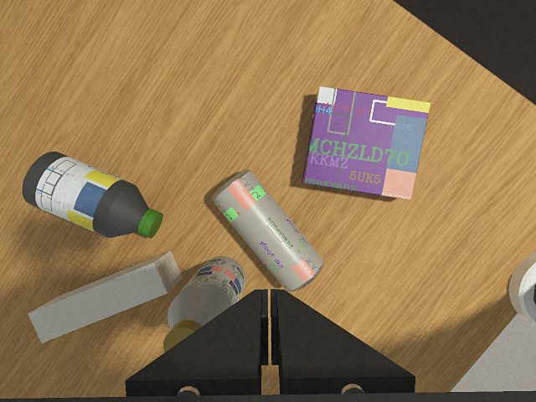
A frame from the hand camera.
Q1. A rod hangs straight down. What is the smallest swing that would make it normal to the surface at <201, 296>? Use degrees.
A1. 64

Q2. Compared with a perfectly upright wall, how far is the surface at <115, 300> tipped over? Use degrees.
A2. 90

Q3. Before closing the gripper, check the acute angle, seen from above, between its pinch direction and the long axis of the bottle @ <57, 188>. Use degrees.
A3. 24

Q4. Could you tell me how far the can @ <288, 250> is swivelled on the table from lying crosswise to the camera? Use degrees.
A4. 51

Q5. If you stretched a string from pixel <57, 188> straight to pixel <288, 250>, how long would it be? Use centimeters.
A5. 24

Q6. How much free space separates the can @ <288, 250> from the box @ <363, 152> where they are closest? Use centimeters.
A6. 3

